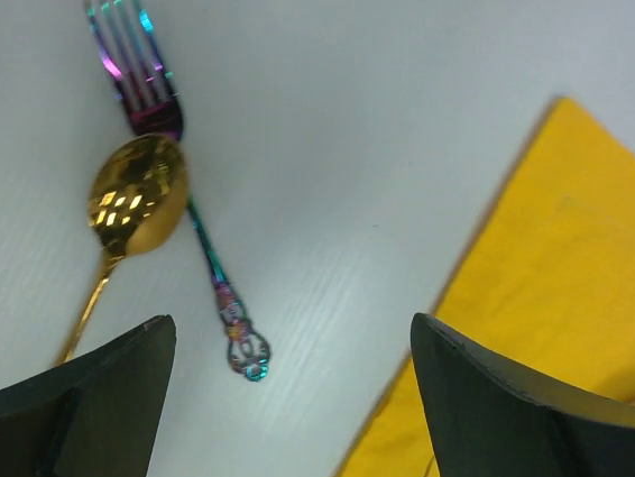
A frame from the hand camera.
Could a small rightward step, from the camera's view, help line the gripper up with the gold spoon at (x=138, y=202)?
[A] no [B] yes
[A] no
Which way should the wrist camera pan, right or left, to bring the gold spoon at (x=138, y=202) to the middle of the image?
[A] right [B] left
[B] left
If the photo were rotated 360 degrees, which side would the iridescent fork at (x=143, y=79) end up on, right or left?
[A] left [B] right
[A] left
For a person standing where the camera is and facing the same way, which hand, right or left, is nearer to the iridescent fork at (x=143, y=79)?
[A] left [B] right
[A] left
